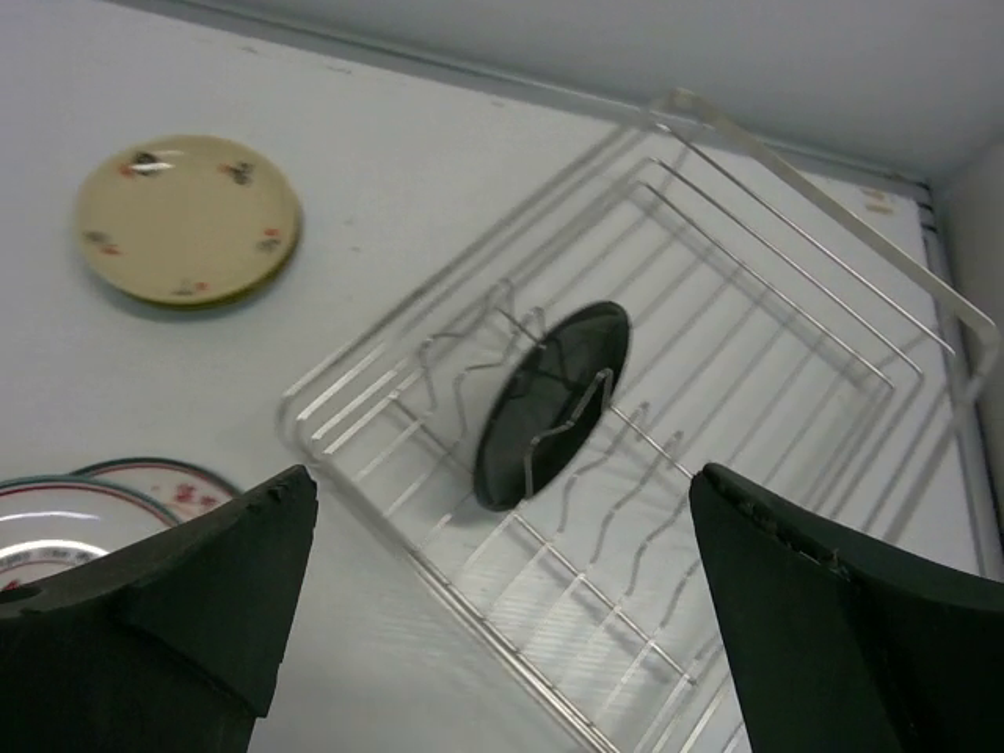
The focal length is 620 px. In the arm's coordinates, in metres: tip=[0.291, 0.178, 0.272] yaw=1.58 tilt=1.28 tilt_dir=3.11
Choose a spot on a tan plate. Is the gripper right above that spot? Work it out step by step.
Tan plate: at (190, 220)
Where the gripper would land: (447, 599)
Gap right in the picture ~ -0.200 m
Gap up in the picture ~ 0.261 m
Picture right, in the arm's axes = (cos(yaw), sin(yaw)) = (cos(1.58), sin(1.58)) = (-0.009, 1.000)
Picture up, in the arm's axes = (-sin(yaw), cos(yaw)) = (-1.000, -0.009)
Move = gap right * picture right + gap up * picture up = -0.200 * (-0.009, 1.000) + 0.261 * (-1.000, -0.009) = (-0.259, -0.202) m
New position = tip + move = (0.291, 0.178) + (-0.259, -0.202) = (0.032, -0.024) m
Distance to move = sqrt((-0.259)**2 + (-0.202)**2) = 0.328 m
Lined up (within 0.02 m)? 0.328 >= 0.02, so no
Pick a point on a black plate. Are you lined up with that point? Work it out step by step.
Black plate: at (552, 400)
Where the gripper would land: (447, 599)
Gap right in the picture ~ 0.052 m
Gap up in the picture ~ 0.097 m
Picture right, in the arm's axes = (cos(yaw), sin(yaw)) = (cos(1.58), sin(1.58)) = (-0.009, 1.000)
Picture up, in the arm's axes = (-sin(yaw), cos(yaw)) = (-1.000, -0.009)
Move = gap right * picture right + gap up * picture up = 0.052 * (-0.009, 1.000) + 0.097 * (-1.000, -0.009) = (-0.097, 0.051) m
New position = tip + move = (0.291, 0.178) + (-0.097, 0.051) = (0.194, 0.229) m
Distance to move = sqrt((-0.097)**2 + 0.051**2) = 0.110 m
Lined up (within 0.02 m)? 0.110 >= 0.02, so no
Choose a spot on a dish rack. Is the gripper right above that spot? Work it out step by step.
Dish rack: at (753, 314)
Where the gripper would land: (447, 599)
Gap right in the picture ~ 0.252 m
Gap up in the picture ~ 0.230 m
Picture right, in the arm's axes = (cos(yaw), sin(yaw)) = (cos(1.58), sin(1.58)) = (-0.009, 1.000)
Picture up, in the arm's axes = (-sin(yaw), cos(yaw)) = (-1.000, -0.009)
Move = gap right * picture right + gap up * picture up = 0.252 * (-0.009, 1.000) + 0.230 * (-1.000, -0.009) = (-0.232, 0.250) m
New position = tip + move = (0.291, 0.178) + (-0.232, 0.250) = (0.059, 0.428) m
Distance to move = sqrt((-0.232)**2 + 0.250**2) = 0.341 m
Lined up (within 0.02 m)? 0.341 >= 0.02, so no
